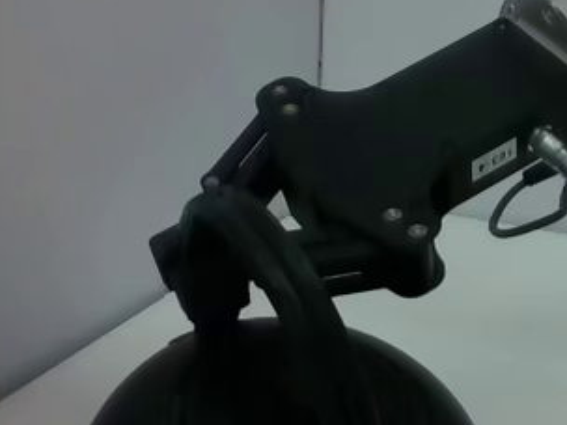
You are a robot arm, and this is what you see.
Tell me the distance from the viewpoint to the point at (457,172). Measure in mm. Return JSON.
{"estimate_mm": 339}
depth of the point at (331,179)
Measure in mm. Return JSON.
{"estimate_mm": 332}
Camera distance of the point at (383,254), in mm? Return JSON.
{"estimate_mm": 328}
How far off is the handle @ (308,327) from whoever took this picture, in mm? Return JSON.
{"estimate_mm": 282}
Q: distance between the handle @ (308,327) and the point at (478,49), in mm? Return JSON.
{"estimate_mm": 123}
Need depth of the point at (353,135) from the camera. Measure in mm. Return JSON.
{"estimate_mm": 340}
